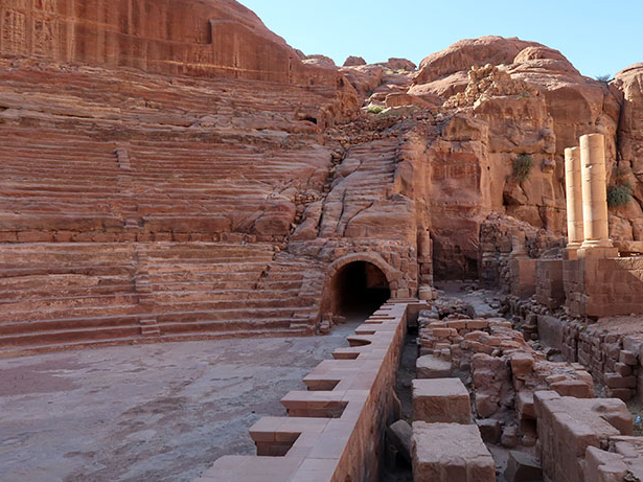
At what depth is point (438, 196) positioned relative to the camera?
19.2 metres

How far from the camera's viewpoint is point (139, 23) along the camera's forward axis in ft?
90.8

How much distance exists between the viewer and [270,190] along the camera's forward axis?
1666cm

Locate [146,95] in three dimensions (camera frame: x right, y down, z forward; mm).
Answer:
(-8848, -7373, 23737)

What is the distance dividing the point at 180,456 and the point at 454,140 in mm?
18322

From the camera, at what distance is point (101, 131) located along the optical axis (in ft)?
61.6

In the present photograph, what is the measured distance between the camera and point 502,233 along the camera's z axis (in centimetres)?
1793

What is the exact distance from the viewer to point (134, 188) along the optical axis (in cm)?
1541

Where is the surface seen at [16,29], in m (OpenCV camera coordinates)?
(-15.99, -11.07, 24.72)

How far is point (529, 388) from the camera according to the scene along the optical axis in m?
6.22

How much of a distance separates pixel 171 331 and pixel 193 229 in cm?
530

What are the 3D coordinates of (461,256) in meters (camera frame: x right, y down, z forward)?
(5.82, 0.65, 19.06)

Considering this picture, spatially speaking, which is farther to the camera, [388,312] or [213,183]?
[213,183]

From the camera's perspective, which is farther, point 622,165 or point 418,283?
point 622,165

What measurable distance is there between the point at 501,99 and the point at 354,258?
47.7 ft

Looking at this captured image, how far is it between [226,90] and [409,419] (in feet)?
78.6

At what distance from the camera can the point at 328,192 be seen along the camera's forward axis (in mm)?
17473

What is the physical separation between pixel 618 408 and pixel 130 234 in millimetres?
12669

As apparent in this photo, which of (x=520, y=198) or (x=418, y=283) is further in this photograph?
(x=520, y=198)

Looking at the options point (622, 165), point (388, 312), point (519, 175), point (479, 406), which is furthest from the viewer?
point (622, 165)

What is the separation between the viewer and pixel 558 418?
4.12 m

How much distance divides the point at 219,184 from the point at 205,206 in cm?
163

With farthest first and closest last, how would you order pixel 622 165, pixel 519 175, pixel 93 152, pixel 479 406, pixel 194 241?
pixel 622 165
pixel 519 175
pixel 93 152
pixel 194 241
pixel 479 406
